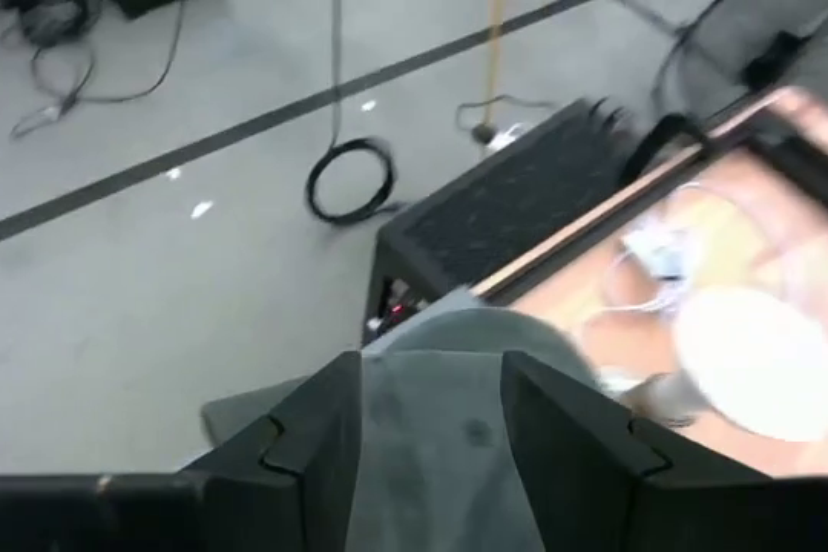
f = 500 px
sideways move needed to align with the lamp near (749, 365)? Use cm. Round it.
Right 20 cm.
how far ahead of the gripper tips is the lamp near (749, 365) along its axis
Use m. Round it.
0.15 m.
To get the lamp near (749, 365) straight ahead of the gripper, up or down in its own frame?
Down.
